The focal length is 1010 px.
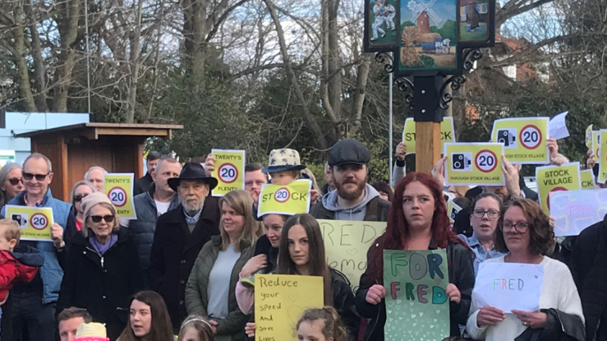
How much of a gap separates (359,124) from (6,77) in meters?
9.51

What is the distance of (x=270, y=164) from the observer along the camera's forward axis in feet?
25.3

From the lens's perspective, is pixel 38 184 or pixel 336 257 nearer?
pixel 336 257

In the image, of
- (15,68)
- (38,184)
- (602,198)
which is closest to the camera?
(602,198)

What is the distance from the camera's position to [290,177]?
24.3 ft

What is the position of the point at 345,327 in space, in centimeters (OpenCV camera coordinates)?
(23, 87, 562)

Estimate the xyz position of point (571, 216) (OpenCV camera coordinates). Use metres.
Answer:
(1.81, 0.31, 6.78)

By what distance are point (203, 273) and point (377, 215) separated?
4.06 ft

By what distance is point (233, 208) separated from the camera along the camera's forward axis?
6.62 metres

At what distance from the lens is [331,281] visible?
5.77 metres

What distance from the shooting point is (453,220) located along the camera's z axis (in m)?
7.78

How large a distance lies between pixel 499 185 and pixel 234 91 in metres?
19.9

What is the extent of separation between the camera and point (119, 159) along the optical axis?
20.4m

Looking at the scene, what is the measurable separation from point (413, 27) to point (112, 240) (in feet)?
10.9

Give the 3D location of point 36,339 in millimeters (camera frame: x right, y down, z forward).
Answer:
(-2069, 1316, 7929)

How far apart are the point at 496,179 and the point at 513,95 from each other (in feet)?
63.4

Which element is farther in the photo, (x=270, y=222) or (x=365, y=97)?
(x=365, y=97)

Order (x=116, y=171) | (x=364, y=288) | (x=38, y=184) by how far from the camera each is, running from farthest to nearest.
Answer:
(x=116, y=171)
(x=38, y=184)
(x=364, y=288)

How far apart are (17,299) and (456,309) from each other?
12.7 ft

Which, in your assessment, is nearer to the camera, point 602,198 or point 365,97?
point 602,198

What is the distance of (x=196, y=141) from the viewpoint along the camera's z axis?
81.3 feet

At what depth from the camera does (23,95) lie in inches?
1068

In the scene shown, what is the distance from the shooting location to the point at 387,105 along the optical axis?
27539 mm
